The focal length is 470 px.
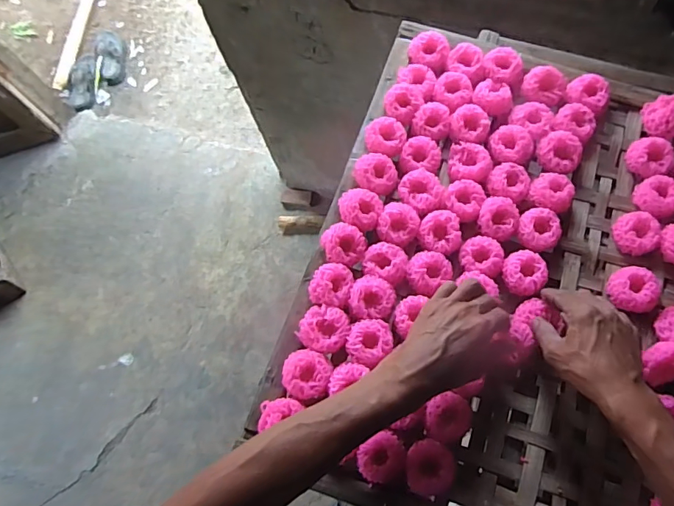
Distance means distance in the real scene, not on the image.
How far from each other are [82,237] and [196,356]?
2.040 feet

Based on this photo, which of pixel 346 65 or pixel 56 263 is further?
pixel 56 263

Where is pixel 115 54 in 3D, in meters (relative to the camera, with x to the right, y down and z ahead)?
(-0.812, -0.731, 1.942)

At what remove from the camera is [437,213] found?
0.56 meters

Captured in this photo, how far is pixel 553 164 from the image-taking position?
0.57 metres

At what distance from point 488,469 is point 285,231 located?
3.997ft

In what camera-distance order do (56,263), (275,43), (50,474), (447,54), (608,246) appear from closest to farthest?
(608,246), (447,54), (275,43), (50,474), (56,263)

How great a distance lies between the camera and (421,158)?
58.9 centimetres

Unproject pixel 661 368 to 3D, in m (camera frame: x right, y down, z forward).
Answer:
(0.340, 0.120, 0.444)

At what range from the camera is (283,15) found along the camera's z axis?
3.289 ft

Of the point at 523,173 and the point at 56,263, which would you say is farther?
the point at 56,263

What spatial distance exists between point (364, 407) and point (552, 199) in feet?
1.11

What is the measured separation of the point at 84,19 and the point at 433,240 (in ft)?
6.55

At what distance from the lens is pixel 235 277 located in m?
1.57

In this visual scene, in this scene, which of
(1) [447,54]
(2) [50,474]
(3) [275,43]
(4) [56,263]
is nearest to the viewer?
(1) [447,54]

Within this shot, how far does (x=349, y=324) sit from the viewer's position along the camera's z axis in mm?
526

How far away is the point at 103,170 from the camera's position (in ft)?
5.97

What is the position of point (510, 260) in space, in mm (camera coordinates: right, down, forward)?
(204, 10, 526)

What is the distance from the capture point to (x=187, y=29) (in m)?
1.97

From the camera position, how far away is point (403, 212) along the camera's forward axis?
22.07 inches

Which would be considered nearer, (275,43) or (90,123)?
(275,43)

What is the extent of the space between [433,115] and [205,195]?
124.3 centimetres

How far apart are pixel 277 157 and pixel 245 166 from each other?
0.20 meters
